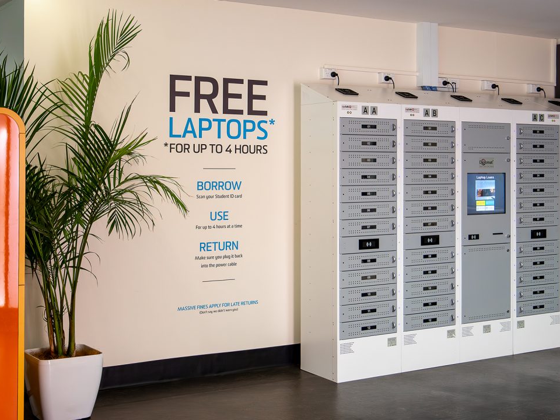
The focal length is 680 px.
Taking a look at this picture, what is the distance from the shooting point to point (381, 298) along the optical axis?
208 inches

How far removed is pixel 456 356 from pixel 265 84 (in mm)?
2728

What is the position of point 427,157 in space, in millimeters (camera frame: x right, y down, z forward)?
(1188, -426, 5479)

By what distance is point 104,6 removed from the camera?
4.84 metres

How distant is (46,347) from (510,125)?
4141 millimetres

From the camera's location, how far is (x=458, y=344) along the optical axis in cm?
563

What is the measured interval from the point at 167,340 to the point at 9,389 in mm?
1685

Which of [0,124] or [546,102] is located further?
[546,102]

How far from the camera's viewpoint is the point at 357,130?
516 cm

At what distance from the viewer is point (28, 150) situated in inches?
181

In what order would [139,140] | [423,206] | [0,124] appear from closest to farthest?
[0,124] → [139,140] → [423,206]

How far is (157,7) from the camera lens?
16.5 feet

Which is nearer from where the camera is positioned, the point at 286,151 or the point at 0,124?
the point at 0,124

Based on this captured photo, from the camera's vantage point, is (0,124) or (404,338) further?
(404,338)

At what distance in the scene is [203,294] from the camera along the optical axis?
5221mm

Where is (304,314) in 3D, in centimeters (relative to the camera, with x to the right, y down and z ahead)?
(19, 84, 546)

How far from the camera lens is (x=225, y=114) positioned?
528cm

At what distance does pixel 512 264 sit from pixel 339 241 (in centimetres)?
179

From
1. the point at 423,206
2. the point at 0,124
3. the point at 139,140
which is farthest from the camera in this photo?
the point at 423,206

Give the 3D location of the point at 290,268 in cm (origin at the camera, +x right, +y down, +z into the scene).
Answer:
(8, 48, 562)

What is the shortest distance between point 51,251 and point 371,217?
2372 millimetres

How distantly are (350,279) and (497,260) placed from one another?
4.93 ft

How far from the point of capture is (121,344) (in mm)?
4931
